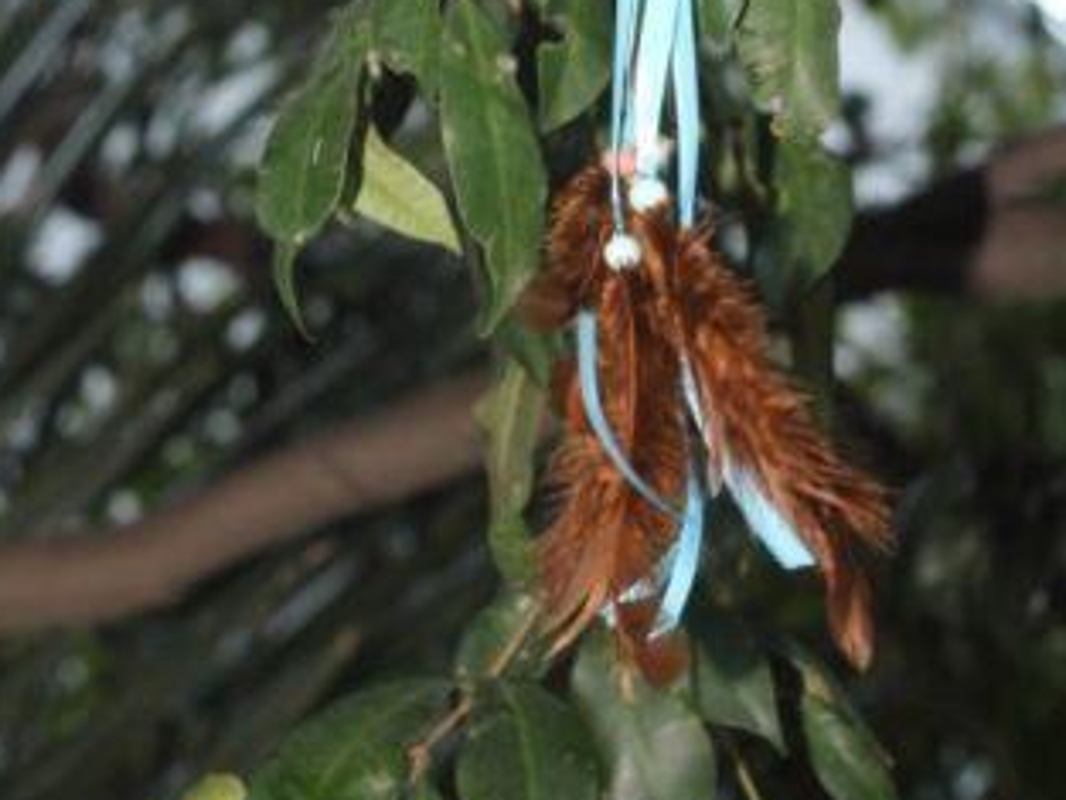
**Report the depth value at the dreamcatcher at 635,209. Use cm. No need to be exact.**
103

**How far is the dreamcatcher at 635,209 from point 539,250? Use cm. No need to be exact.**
3

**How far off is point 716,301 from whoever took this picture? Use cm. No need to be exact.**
103

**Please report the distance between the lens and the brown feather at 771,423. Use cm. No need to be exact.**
102

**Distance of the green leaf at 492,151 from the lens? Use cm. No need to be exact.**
104

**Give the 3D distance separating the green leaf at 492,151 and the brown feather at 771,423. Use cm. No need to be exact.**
9

